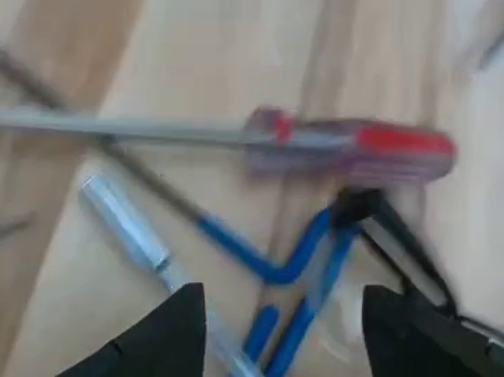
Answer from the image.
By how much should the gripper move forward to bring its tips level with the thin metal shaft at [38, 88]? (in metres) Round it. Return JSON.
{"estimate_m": 0.04}
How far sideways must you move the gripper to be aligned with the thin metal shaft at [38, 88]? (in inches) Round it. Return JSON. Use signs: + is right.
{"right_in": -3}
